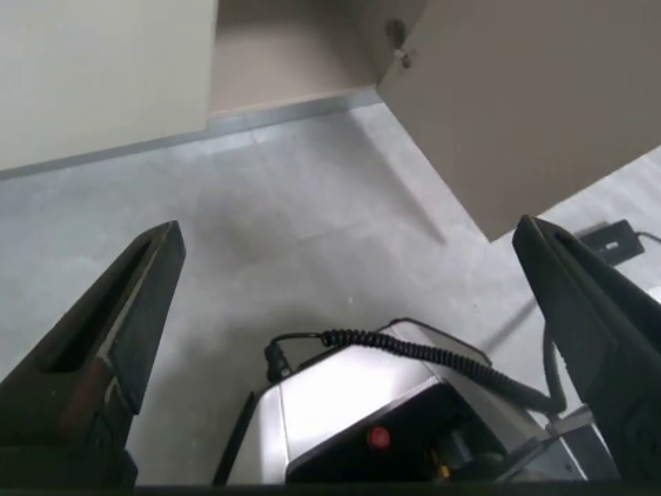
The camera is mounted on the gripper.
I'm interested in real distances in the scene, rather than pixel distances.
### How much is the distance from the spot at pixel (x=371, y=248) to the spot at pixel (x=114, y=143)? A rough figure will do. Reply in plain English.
Approximately 0.51 metres.

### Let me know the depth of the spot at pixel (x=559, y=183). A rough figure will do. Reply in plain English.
I'd estimate 0.67 metres.

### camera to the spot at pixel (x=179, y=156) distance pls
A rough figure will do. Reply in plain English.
Roughly 0.84 metres from the viewpoint.

